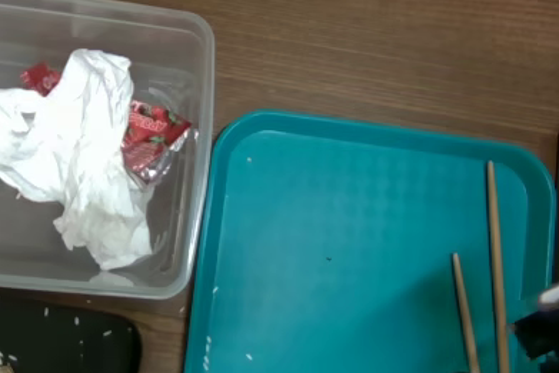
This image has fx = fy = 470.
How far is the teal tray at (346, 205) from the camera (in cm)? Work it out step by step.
Real size ~ 26.3 cm
Opposite edges: (195, 293), (493, 330)
Size in the image = sqrt((493 - 195)**2 + (330 - 293)**2) = 300 px
Depth = focal length * real size / size in the image = 470 * 26.3 / 300 = 41.2 cm
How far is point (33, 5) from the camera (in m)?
0.30
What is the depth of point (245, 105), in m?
0.40
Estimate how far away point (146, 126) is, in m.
0.36
